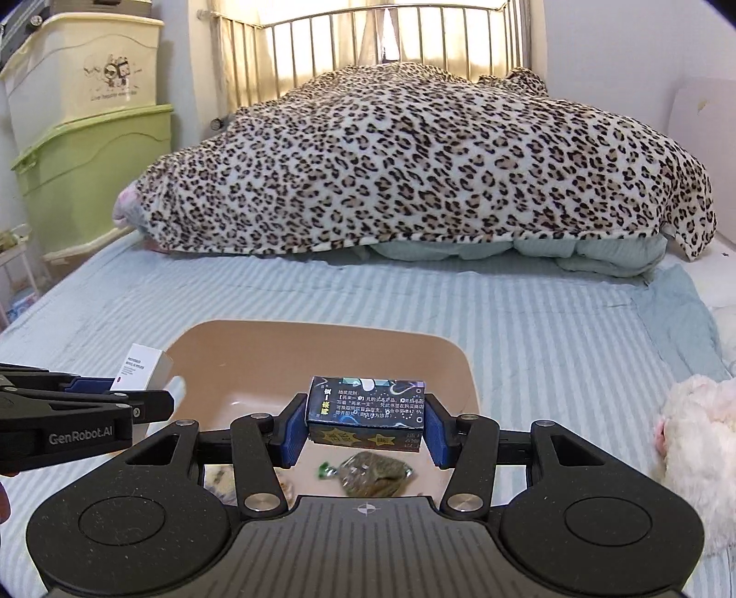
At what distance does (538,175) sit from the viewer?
1.686 feet

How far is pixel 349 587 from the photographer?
3.9 centimetres

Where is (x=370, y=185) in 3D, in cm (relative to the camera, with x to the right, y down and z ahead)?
(0.8, -25.3, 59.4)

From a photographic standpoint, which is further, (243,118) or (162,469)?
(243,118)

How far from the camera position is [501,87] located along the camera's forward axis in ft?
3.055

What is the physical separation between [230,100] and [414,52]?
38.33 inches

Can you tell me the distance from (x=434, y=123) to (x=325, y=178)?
0.230 meters

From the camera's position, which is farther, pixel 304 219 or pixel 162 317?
pixel 304 219

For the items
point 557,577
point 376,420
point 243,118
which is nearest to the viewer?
point 557,577

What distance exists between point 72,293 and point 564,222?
1.165 metres

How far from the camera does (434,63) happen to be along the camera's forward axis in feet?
4.566

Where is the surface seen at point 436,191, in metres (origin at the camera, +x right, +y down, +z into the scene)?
(0.126, -0.234, 0.572)

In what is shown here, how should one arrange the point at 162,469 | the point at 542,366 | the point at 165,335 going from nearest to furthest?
the point at 162,469, the point at 542,366, the point at 165,335

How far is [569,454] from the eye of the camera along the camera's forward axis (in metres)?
0.076

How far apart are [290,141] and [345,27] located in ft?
4.600

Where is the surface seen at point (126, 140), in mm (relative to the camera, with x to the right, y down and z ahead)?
(-885, -679, 912)

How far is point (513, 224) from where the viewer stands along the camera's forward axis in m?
0.572

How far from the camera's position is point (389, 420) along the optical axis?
4.51 inches

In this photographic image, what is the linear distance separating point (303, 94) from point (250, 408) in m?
1.304

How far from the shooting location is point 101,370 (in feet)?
1.436

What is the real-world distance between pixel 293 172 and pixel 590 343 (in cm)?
61.6

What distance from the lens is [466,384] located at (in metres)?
0.277
